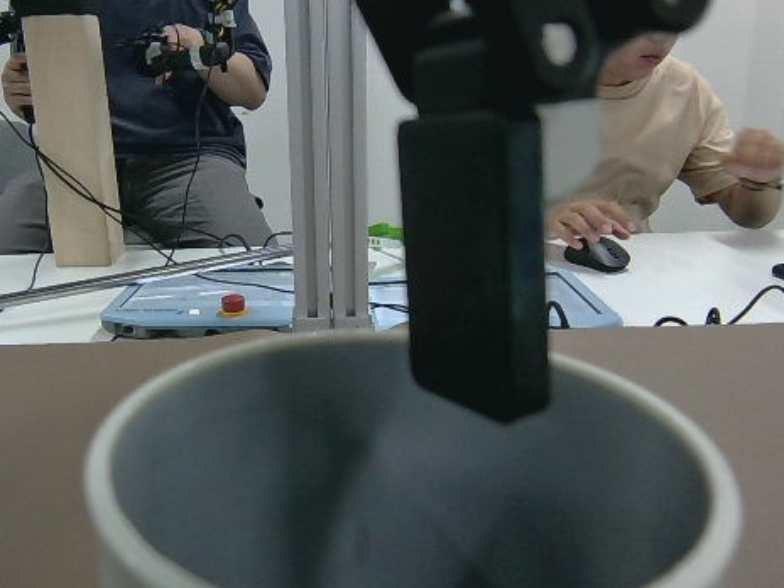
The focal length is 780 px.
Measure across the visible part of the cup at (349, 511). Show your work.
Real size ~ 8.0 cm
Opposite edges: (90, 511), (739, 511)
Apparent size = 739 - 90 = 649 px
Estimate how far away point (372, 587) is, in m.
0.147
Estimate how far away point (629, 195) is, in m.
1.408
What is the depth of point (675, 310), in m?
1.000
